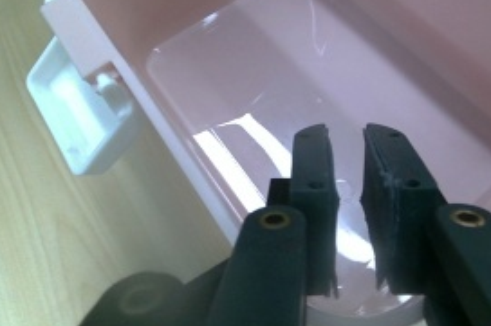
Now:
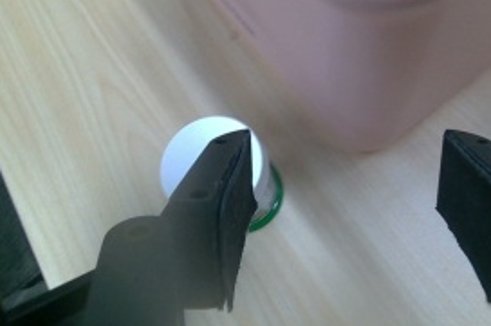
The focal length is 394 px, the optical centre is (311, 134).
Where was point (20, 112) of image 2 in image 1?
out of view
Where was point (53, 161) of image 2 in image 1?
out of view
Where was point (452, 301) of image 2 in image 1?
out of view
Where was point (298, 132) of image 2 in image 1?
hidden
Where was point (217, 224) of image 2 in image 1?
on the gripper
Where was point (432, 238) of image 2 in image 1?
out of view
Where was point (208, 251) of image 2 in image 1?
on the gripper
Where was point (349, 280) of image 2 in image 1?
out of view
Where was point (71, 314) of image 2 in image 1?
on the gripper
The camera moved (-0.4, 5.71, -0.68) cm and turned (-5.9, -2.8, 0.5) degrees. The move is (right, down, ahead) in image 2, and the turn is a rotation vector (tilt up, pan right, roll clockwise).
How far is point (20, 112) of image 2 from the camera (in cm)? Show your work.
In image 1: out of view, so can't triangulate
Depth: about 22.8 cm
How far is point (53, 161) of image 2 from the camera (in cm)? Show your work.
In image 1: out of view, so can't triangulate
Depth: about 21.5 cm
